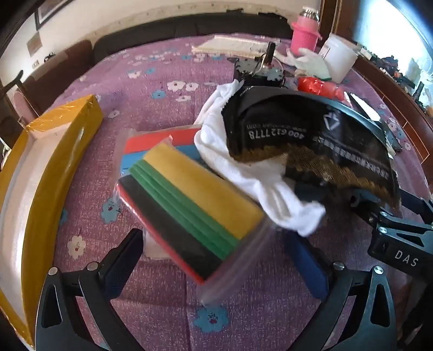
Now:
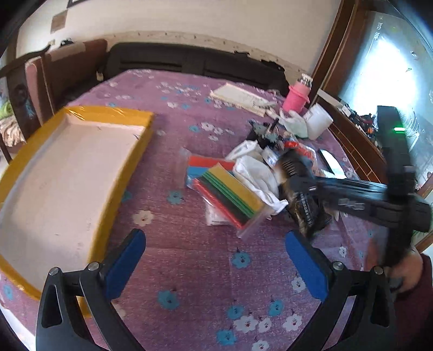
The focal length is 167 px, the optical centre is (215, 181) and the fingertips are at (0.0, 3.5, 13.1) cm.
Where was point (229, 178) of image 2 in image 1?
[181, 162]
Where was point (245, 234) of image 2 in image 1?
[216, 292]
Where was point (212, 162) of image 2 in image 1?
[159, 138]
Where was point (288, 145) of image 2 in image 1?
[305, 84]
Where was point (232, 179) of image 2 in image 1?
[186, 163]
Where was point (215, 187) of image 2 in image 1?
[147, 192]
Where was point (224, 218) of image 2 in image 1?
[167, 254]
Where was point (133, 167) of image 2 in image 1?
[61, 176]
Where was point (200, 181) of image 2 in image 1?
[122, 184]
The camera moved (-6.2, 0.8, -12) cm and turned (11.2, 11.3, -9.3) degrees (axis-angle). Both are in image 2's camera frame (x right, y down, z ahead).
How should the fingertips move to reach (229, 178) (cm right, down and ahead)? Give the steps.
In image 1: (181, 162)
Lens distortion: small
Corrected for the turn = (181, 162) rotated by (-11.2, -11.3, 9.3) degrees = (146, 186)
Parallax in x = 146 − 229 = -83 px
Pixels from centre = 146 − 215 = -69 px
Depth = (focal length × move right − pixels from centre × move ahead) ÷ parallax = (167 × (-6.2) − (-69) × (-12)) ÷ (-83) = (-1035.4 − 828) ÷ (-83) = -1863.4 ÷ (-83) = 22.5 cm
Right of the camera = (x − centre x) × depth ÷ focal length = (229 − 215) × 22.5 ÷ 167 = 1.9 cm
Down from the camera = (y − centre y) × depth ÷ focal length = (178 − 181) × 22.5 ÷ 167 = -0.4 cm
Offset = (right, down, depth) − fingertips = (1.9, -0.4, 22.5) − (0.0, 3.5, 13.1) = (1.9, -3.9, 9.4) cm
If I closed now, would that point be between the fingertips? no
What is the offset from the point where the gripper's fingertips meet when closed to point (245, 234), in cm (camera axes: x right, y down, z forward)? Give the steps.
In image 1: (216, 292)
Lens distortion: significant, but it mostly cancels in the depth
Corrected for the turn = (216, 292) rotated by (-11.2, -11.3, 9.3) degrees = (155, 347)
Parallax in y = 347 − 234 = 113 px
Pixels from centre = 347 − 181 = 166 px
Depth = (focal length × move down − pixels from centre × move ahead) ÷ parallax = (167 × 0.8 − 166 × (-12)) ÷ 113 = (133.6 − (-1992)) ÷ 113 = 2125.6 ÷ 113 = 18.8 cm
Right of the camera ≈ 3.4 cm
Down from the camera ≈ 6.2 cm
Offset = (right, down, depth) − fingertips = (3.4, 6.2, 18.8) − (0.0, 3.5, 13.1) = (3.4, 2.7, 5.7) cm
If I closed now, would that point be between the fingertips? no
